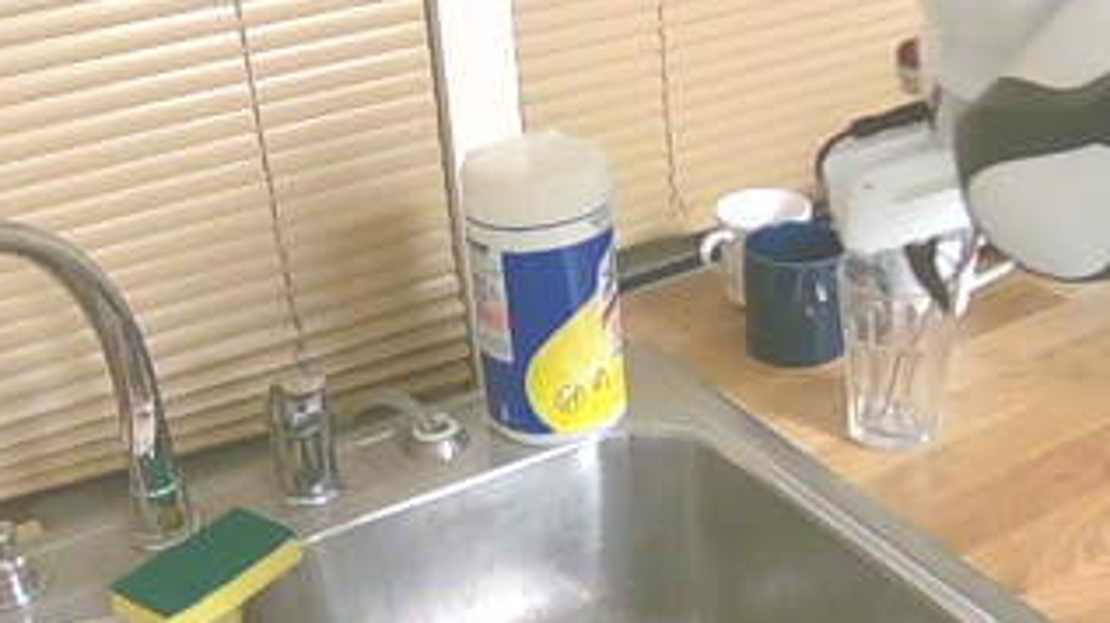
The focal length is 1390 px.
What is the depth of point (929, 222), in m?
0.780
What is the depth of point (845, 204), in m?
0.758
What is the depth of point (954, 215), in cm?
77.9
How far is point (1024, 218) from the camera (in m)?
0.573
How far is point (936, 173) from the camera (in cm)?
75.2
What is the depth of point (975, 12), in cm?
63.4
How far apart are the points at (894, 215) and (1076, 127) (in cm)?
23.8
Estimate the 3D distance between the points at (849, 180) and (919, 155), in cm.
3.8
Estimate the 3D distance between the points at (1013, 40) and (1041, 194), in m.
0.111
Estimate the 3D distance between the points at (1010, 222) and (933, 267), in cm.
24.9
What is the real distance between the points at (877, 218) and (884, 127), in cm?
6.1
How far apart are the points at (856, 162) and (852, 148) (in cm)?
0.8
